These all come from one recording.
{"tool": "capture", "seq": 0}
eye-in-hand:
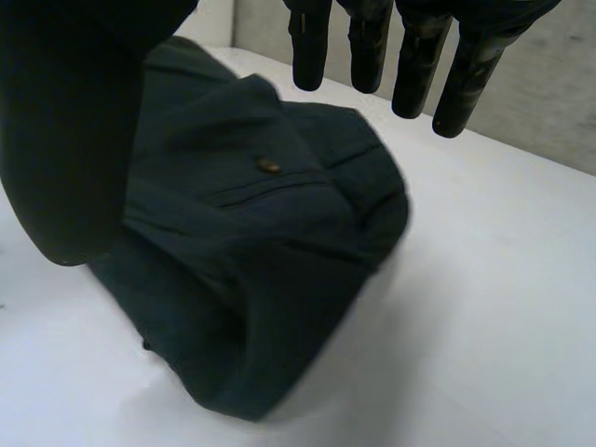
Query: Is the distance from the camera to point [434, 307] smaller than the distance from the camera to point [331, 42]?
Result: Yep
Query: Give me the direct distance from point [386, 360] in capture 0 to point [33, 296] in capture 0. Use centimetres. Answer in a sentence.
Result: Point [386, 360] in capture 0 and point [33, 296] in capture 0 are 24.5 centimeters apart.
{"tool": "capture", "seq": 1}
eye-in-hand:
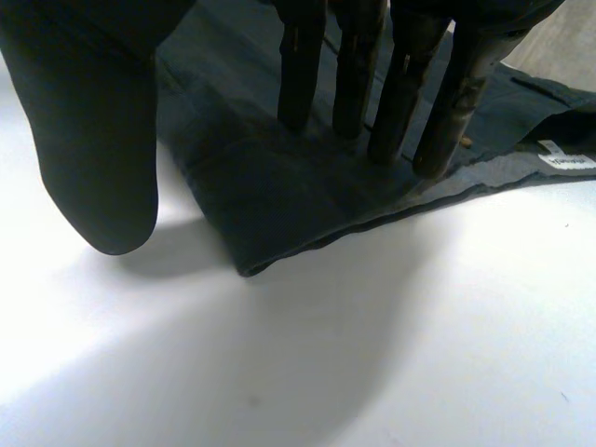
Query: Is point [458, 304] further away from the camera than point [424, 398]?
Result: Yep
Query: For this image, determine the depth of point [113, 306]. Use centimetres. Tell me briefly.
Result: Point [113, 306] lies at roughly 18.5 centimeters from the camera.
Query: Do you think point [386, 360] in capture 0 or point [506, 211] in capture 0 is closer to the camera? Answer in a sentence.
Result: When point [386, 360] in capture 0 and point [506, 211] in capture 0 are compared by distance to the camera, the closer is point [386, 360] in capture 0.
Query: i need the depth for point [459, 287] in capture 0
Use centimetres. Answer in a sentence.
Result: Looking through the camera, point [459, 287] in capture 0 is about 30.8 centimeters away.
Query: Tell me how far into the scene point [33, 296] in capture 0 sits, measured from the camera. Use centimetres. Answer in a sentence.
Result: Point [33, 296] in capture 0 has a depth from the camera of 24.9 centimeters.
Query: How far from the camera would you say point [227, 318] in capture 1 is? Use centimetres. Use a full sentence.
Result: The camera's distance to point [227, 318] in capture 1 comes out to 19.1 centimeters.
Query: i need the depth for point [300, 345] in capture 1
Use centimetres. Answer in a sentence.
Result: Seen from the camera, point [300, 345] in capture 1 lies at a depth of 18.8 centimeters.
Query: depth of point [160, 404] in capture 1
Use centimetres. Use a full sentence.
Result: The camera's distance to point [160, 404] in capture 1 comes out to 16.2 centimeters.
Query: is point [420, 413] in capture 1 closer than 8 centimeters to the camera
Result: Nope
